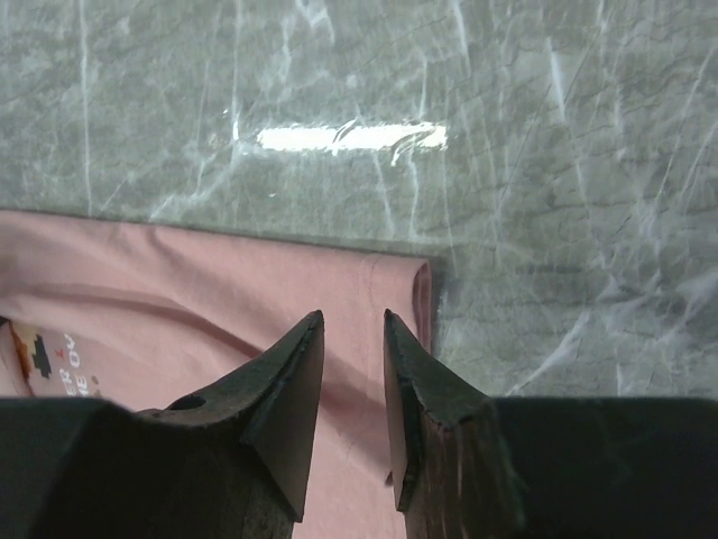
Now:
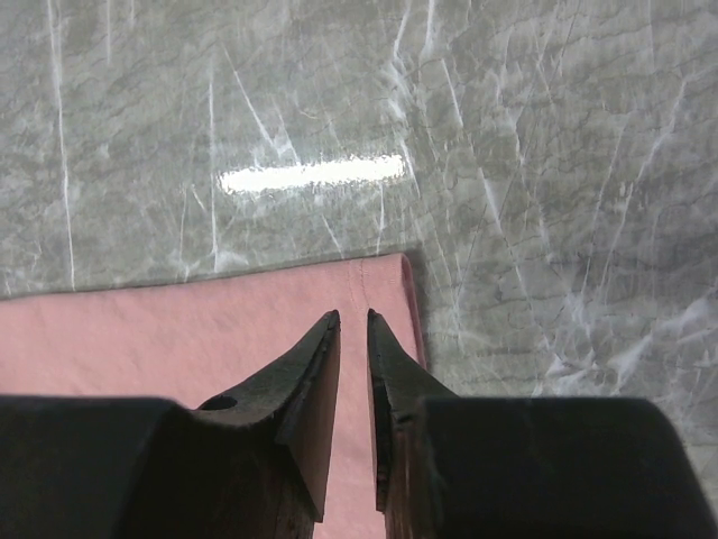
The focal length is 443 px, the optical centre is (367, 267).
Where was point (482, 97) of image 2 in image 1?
out of view
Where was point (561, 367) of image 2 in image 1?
[616, 292]
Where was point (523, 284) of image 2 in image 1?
[583, 187]
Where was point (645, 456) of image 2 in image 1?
on the gripper
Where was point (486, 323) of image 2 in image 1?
[531, 234]
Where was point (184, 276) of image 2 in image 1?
[199, 171]
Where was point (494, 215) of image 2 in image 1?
[558, 98]
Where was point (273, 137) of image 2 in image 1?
[306, 4]
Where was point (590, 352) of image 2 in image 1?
[656, 274]
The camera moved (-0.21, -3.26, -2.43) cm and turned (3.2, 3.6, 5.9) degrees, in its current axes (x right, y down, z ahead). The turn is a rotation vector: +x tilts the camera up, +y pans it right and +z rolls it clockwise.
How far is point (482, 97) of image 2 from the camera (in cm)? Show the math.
Match in image 1: out of view, so can't triangulate
Depth by eye ≈ 16.8 cm
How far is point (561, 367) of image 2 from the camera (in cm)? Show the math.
Match in image 1: (616, 292)
Lens distortion: small
With the camera's turn undone = (616, 292) rotated by (-3.2, -3.6, -5.9) degrees = (584, 292)
Disparity in y = 292 - 367 = -75 px
Pixels from centre = 292 - 267 = 25 px
Depth = (focal length * move down - pixels from centre * move ahead) / disparity = (443 * (-3.26) - 25 * (-2.43)) / (-75) = (-1444.18 - (-60.75)) / (-75) = -1383.43 / (-75) = 18.4 cm
